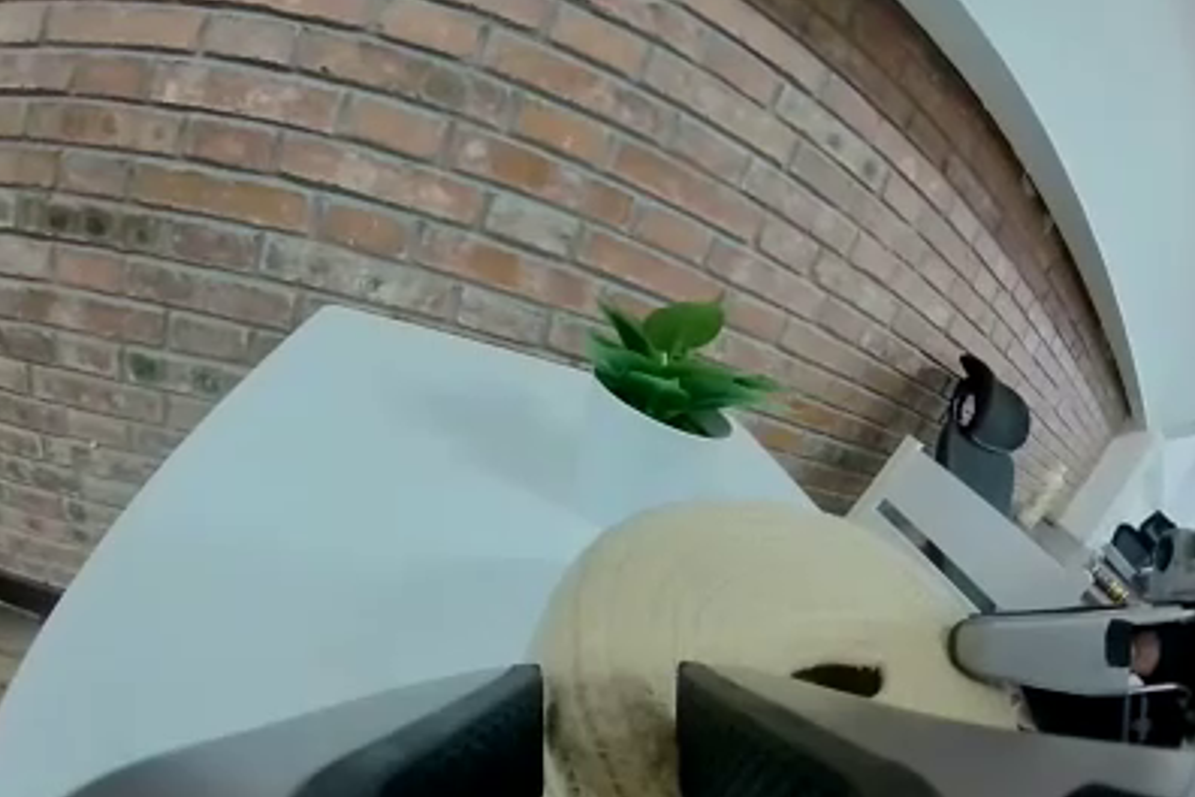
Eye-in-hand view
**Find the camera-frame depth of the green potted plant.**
292mm.

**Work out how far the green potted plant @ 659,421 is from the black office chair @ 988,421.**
815mm.

